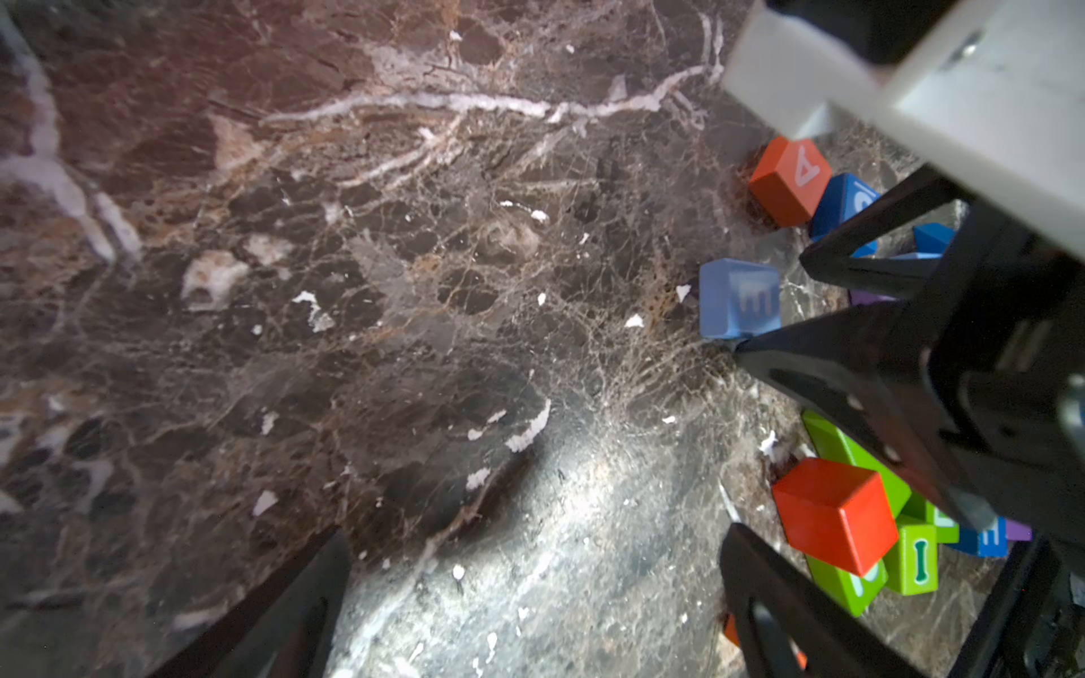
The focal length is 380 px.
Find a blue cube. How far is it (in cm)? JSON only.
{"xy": [747, 314], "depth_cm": 15.2}
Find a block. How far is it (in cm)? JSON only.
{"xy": [830, 498], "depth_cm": 15.2}
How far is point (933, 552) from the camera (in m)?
0.18
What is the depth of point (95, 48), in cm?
9.7
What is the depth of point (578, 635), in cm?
13.3
